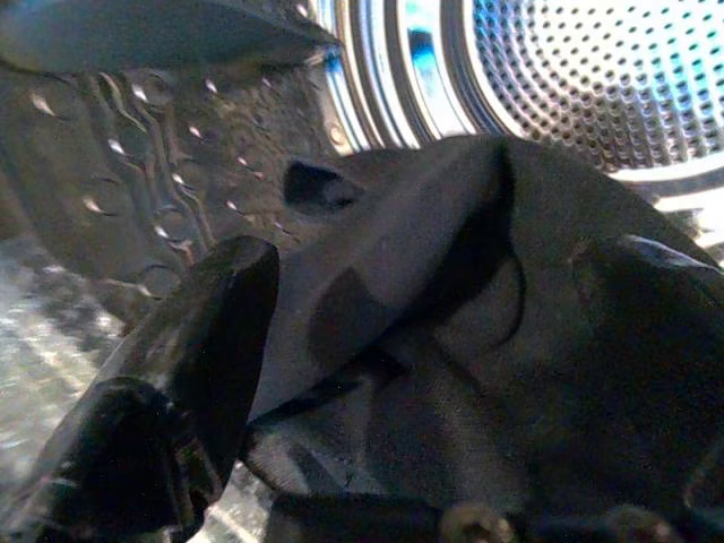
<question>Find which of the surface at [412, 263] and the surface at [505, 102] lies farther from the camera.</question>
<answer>Between the surface at [412, 263] and the surface at [505, 102], the greater distance from the camera belongs to the surface at [505, 102].</answer>
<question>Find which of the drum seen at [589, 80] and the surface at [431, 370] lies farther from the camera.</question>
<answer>Between the drum seen at [589, 80] and the surface at [431, 370], the greater distance from the camera belongs to the drum seen at [589, 80].</answer>
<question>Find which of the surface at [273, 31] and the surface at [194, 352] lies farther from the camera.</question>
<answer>Between the surface at [273, 31] and the surface at [194, 352], the greater distance from the camera belongs to the surface at [273, 31].</answer>
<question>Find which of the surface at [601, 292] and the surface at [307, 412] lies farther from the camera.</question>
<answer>Between the surface at [601, 292] and the surface at [307, 412], the greater distance from the camera belongs to the surface at [307, 412].</answer>
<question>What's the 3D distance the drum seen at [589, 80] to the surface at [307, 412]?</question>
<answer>distance from the drum seen at [589, 80] to the surface at [307, 412] is roughly 42.5 centimetres</answer>
